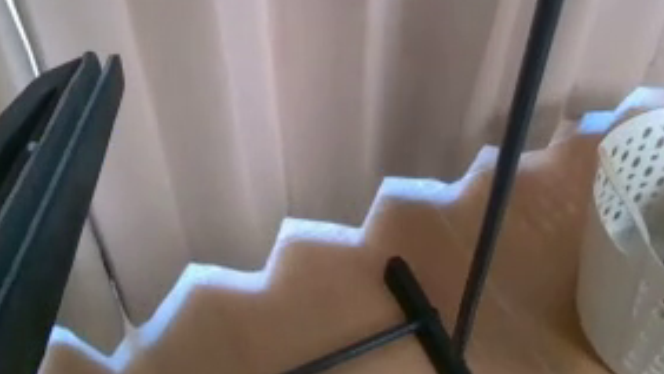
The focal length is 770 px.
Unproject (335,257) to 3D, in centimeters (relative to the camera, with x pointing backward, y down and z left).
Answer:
(-139.5, 12.2, -0.7)

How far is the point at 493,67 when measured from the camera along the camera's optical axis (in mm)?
1248

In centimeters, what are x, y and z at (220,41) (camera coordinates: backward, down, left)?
(-91.6, -17.6, 13.4)

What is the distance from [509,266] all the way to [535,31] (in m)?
0.755

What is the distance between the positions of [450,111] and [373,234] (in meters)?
0.278

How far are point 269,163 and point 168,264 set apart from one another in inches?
9.42

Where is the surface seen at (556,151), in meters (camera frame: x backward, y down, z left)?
(-1.558, -0.074, -0.454)

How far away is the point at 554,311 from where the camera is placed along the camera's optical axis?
1330mm

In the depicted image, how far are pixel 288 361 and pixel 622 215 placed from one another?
56.5 cm

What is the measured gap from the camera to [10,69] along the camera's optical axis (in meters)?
0.781

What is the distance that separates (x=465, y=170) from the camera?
143.1 centimetres

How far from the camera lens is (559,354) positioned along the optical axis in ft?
4.212

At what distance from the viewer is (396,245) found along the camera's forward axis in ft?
4.626

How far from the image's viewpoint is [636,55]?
141.8 cm

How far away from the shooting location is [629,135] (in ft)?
3.839

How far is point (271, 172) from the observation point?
1.219 m

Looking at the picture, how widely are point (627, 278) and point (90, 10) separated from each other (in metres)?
0.767

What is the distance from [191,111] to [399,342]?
0.534 m
